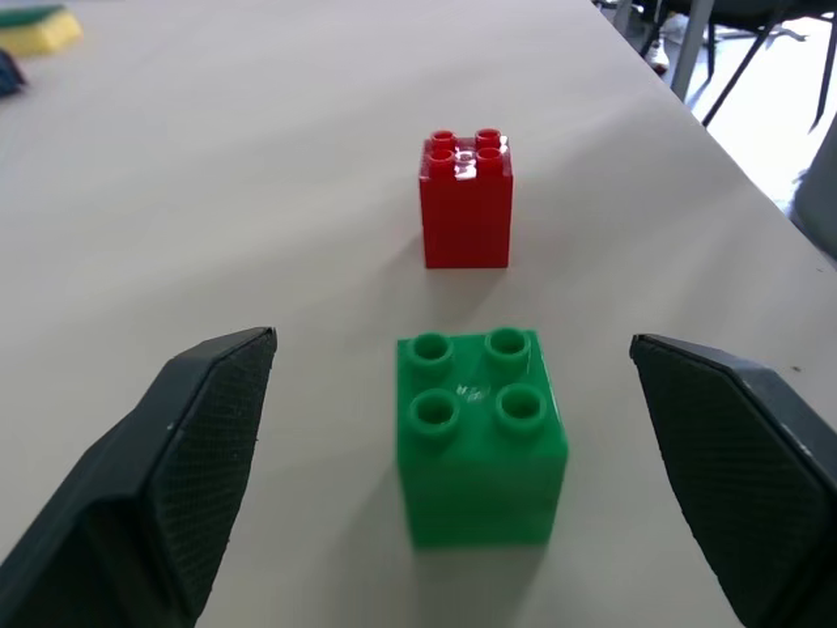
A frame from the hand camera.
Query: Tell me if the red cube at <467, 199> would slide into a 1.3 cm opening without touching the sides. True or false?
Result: false
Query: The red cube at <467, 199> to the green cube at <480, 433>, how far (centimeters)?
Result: roughly 9.7 cm
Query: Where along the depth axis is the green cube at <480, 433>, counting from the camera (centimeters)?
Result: roughly 9.5 cm
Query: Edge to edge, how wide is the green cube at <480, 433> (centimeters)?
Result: roughly 3.0 cm
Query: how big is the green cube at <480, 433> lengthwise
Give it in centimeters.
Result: roughly 4.6 cm
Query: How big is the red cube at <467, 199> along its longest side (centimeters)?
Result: roughly 4.6 cm
